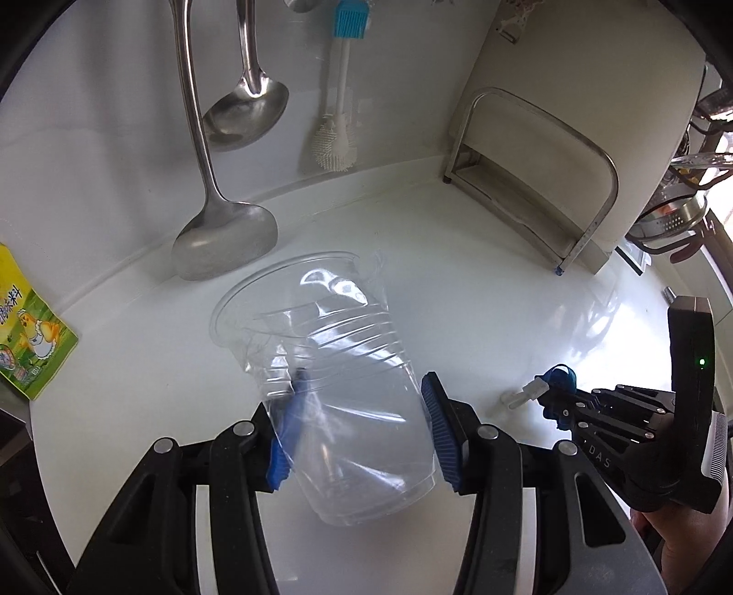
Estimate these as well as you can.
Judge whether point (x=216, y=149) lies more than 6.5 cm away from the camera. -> yes
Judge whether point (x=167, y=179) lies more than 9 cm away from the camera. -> yes
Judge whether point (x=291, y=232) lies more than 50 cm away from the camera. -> no
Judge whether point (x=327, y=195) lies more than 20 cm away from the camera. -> yes
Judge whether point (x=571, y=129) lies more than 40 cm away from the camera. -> no
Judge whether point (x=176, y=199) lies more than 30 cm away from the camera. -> no
